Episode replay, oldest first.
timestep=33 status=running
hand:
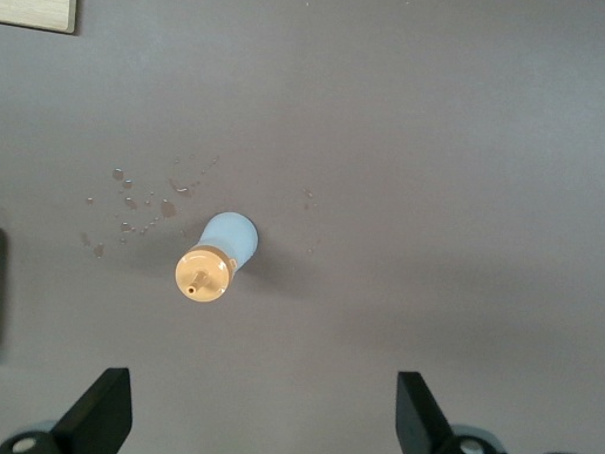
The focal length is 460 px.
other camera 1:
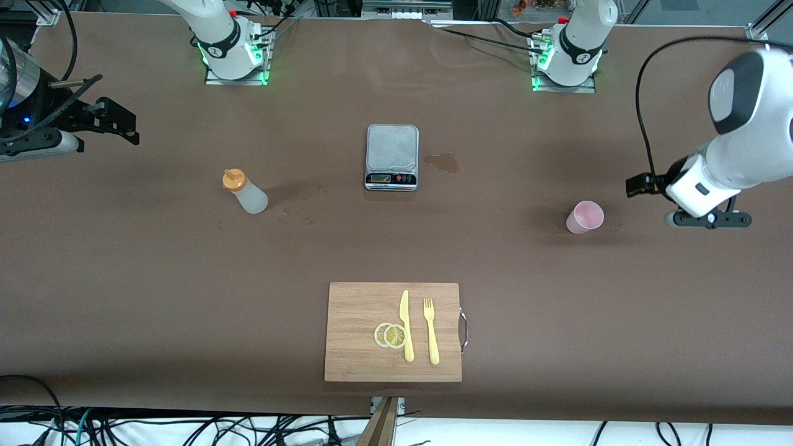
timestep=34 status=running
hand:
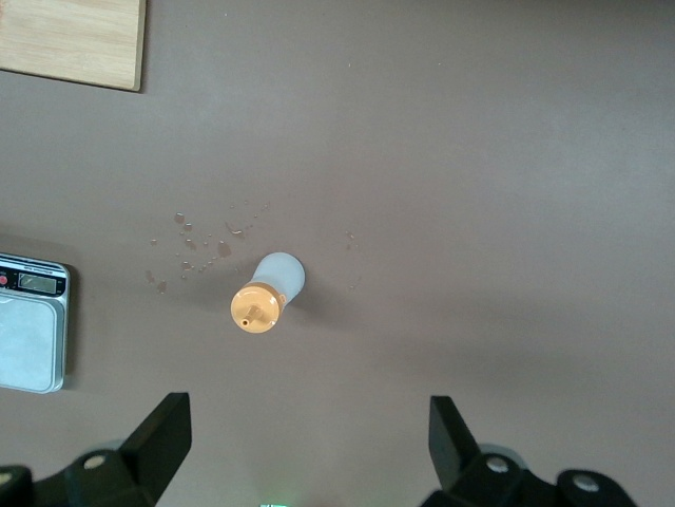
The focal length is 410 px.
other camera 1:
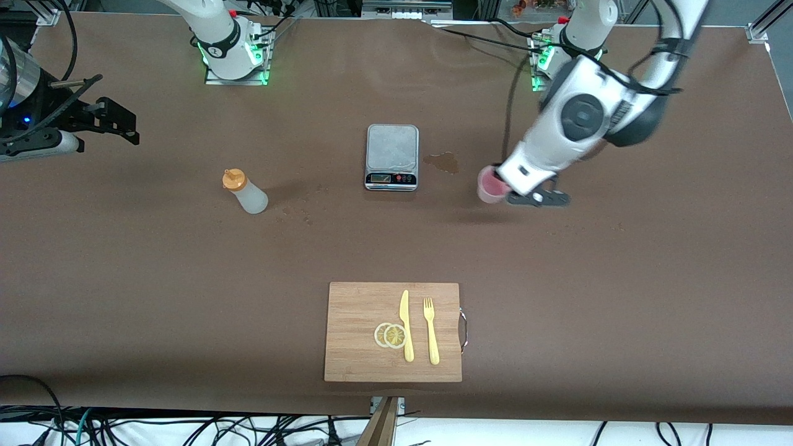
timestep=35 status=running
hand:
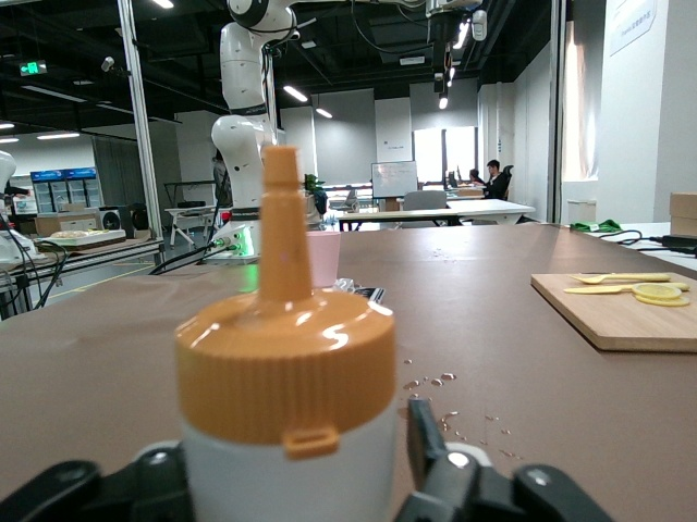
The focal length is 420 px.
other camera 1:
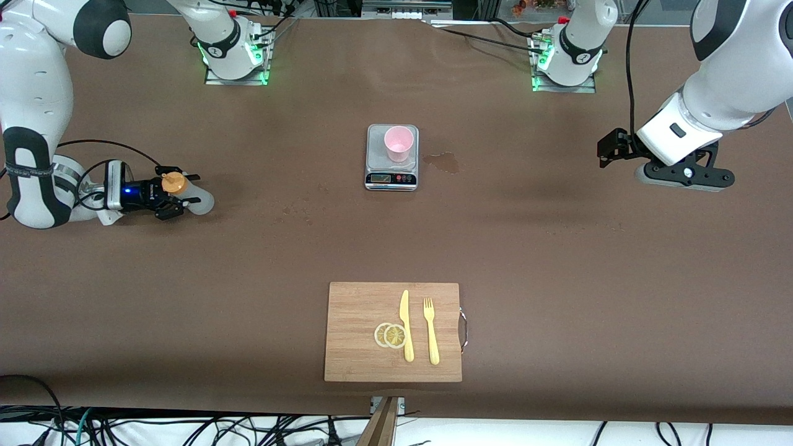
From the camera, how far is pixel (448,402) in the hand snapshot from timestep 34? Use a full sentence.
In camera coordinates, pixel (448,402) in the hand snapshot from timestep 34 has a depth of 14.0 centimetres.

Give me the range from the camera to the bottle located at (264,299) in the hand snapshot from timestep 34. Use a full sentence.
The camera depth at the bottle located at (264,299) in the hand snapshot from timestep 34 is 43.6 centimetres.

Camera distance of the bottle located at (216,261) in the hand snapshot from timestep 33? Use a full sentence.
The z-distance from the camera to the bottle located at (216,261) in the hand snapshot from timestep 33 is 43.6 centimetres.

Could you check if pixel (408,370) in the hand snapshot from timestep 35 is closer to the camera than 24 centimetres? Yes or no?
no

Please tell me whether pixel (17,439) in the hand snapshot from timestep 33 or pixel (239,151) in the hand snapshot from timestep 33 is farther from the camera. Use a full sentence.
Seen from the camera, of pixel (17,439) in the hand snapshot from timestep 33 and pixel (239,151) in the hand snapshot from timestep 33 the further one is pixel (239,151) in the hand snapshot from timestep 33.

